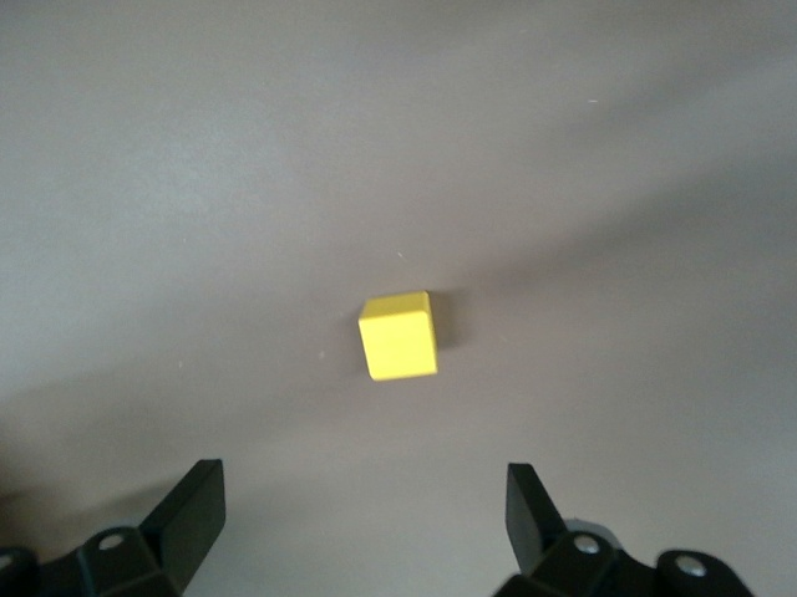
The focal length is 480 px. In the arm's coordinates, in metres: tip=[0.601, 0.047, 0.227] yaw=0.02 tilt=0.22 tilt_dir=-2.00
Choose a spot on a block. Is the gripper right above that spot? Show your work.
Block: at (400, 337)
Going straight down, the gripper lands at: (412, 285)
Offset right in the picture ≈ -0.005 m
Offset up in the picture ≈ -0.025 m
Picture right, in the arm's axes = (cos(yaw), sin(yaw)) = (cos(0.02), sin(0.02)) = (1.000, 0.020)
Picture up, in the arm's axes = (-sin(yaw), cos(yaw)) = (-0.020, 1.000)
Move = offset right × picture right + offset up × picture up = -0.005 × (1.000, 0.020) + (-0.025) × (-0.020, 1.000) = (-0.005, -0.025) m
Target = tip + move = (0.601, 0.047) + (-0.005, -0.025) = (0.596, 0.022) m
Length of the move = √((-0.005)² + (-0.025)²) = 0.025 m
Lined up (within 0.02 m)? 0.025 ≥ 0.02, so no
